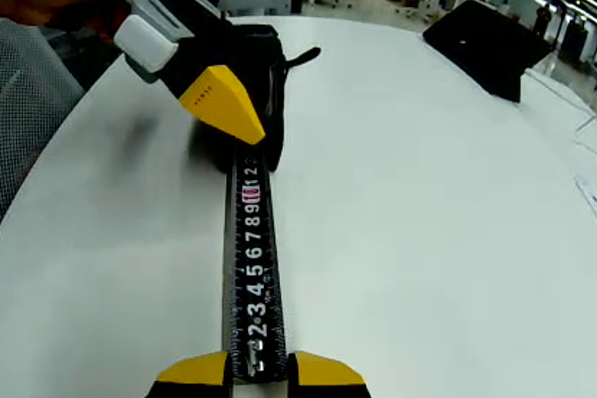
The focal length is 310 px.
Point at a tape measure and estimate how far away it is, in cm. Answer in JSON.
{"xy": [255, 346], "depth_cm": 11.2}
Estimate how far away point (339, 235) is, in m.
0.17
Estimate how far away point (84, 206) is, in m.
0.19
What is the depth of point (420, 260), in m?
0.16
